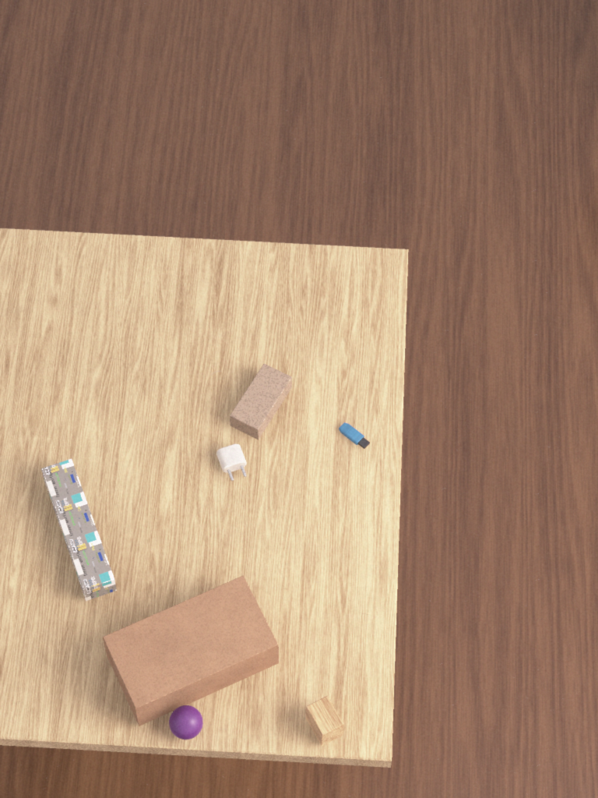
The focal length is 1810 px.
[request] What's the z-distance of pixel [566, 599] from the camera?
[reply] 319 cm
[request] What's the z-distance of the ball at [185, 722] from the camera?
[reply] 231 cm
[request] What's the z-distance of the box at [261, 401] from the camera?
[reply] 256 cm
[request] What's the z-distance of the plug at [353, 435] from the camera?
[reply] 256 cm
